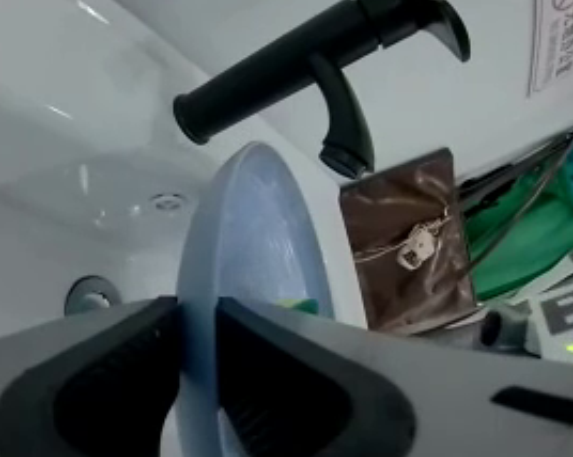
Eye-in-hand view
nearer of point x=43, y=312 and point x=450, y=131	point x=43, y=312
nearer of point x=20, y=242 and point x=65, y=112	point x=65, y=112
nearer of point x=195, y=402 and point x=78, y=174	point x=195, y=402
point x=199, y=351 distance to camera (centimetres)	10.8
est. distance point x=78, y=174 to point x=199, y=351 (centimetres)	15.6
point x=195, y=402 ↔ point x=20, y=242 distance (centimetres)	19.7
